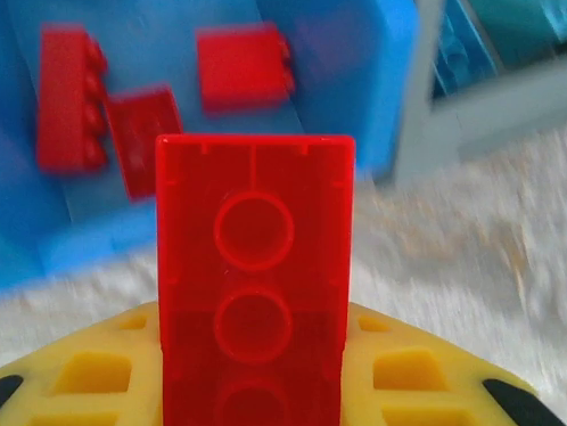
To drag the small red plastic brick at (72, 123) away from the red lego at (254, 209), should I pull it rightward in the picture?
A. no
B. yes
A

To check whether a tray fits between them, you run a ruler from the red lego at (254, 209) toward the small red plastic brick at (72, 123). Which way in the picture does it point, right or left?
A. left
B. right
A

